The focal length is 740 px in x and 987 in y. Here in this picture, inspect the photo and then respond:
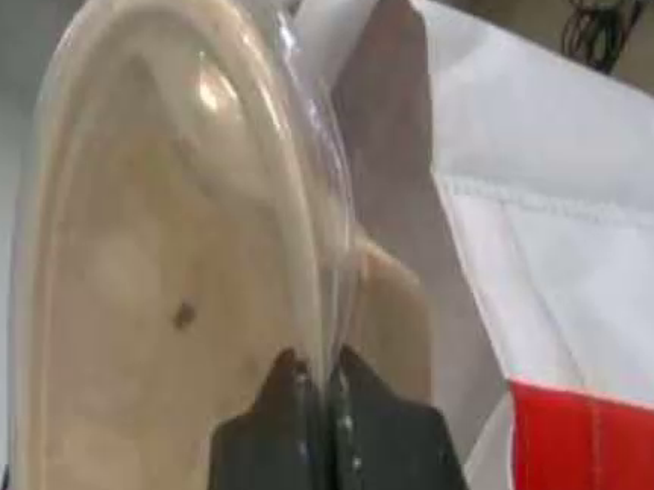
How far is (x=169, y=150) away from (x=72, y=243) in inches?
1.46

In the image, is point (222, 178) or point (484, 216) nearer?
point (222, 178)

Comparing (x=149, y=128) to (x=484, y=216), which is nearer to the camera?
(x=149, y=128)

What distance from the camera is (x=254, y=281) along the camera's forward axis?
0.170 meters

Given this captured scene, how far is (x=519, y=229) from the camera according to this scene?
25.2 cm

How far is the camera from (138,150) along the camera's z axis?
0.180m

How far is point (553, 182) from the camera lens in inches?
11.07

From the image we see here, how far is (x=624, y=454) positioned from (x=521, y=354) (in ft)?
0.105

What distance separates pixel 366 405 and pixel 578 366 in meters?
0.105

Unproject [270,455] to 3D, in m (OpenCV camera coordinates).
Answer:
(-0.009, 0.026, 0.116)

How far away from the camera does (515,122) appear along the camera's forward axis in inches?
11.77

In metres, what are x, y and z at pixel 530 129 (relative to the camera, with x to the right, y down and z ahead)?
(0.079, -0.033, 0.300)

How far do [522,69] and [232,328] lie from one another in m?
0.199

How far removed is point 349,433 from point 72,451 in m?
0.104

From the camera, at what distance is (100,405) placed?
0.191m

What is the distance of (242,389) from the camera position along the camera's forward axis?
0.587ft

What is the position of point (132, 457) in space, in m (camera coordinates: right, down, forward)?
(-0.052, 0.043, 0.191)

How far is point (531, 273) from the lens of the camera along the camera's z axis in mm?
235

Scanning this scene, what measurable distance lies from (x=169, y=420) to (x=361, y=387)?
2.98 inches

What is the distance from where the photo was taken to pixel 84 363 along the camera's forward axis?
19.2 cm
